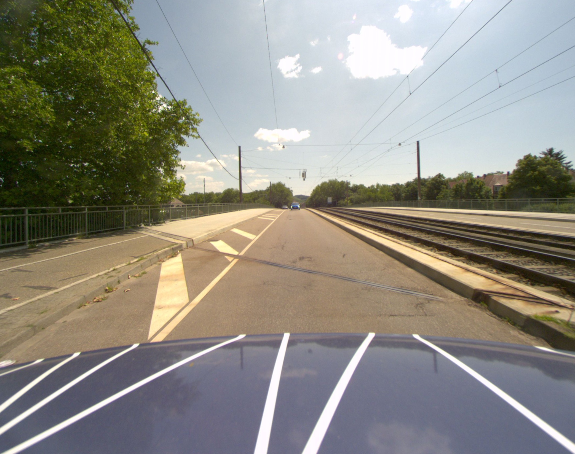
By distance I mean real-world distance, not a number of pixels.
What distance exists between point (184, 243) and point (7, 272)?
4.50 metres

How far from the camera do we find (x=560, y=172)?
57807 millimetres

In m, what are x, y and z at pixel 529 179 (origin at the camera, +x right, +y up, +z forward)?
(58.01, 11.54, 59.60)

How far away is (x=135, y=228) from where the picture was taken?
15399mm

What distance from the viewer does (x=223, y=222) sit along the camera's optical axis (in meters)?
18.2

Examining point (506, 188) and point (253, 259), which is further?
point (506, 188)

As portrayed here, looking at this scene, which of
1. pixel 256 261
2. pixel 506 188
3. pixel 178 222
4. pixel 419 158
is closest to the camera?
pixel 256 261

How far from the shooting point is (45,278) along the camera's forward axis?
532cm

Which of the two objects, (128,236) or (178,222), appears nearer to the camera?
(128,236)

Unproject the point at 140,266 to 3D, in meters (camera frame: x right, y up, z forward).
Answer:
(-3.71, -0.97, 6.41)

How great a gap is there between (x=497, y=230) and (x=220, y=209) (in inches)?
975

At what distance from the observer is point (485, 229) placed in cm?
1118

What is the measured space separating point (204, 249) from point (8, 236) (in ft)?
19.6

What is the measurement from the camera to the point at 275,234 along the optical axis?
13.3 metres

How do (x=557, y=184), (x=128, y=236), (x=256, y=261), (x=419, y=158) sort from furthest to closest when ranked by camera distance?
1. (x=557, y=184)
2. (x=419, y=158)
3. (x=128, y=236)
4. (x=256, y=261)

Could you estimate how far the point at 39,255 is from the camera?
754 centimetres

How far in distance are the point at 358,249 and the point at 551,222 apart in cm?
1433

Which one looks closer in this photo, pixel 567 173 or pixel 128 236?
pixel 128 236

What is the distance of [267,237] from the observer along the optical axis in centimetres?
1223

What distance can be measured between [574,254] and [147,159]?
16267 mm

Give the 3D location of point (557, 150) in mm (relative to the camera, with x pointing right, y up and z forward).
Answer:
(81942, 23313, 74725)

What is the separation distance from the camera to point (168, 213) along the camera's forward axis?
55.3 feet

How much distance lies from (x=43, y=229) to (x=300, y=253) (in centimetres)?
989
